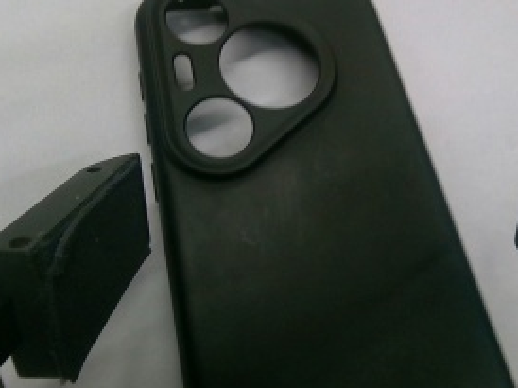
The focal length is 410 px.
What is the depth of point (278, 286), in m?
0.100
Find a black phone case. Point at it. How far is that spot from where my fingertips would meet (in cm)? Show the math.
Where the fingertips would meet: at (325, 174), depth ≈ 11.2 cm
Black phone case: at (326, 301), depth ≈ 10.0 cm
Ahead = object depth - fingertip depth = 10.0 - 11.2 = -1.2 cm
Right of the fingertips ≈ -0.1 cm
Down from the fingertips ≈ 3.1 cm
Straight-line distance = √(ahead² + right² + down²) = √((-1.2)² + (-0.1)² + 3.1²) = 3.3 cm
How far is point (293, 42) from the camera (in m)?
0.132
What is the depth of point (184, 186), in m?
0.105
